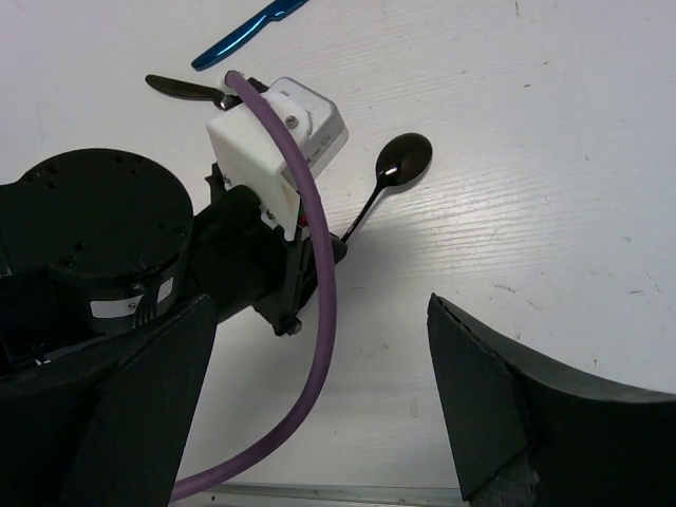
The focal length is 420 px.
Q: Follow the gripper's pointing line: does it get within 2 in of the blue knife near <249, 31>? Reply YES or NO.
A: NO
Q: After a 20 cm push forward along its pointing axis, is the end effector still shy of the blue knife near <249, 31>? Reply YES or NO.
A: YES
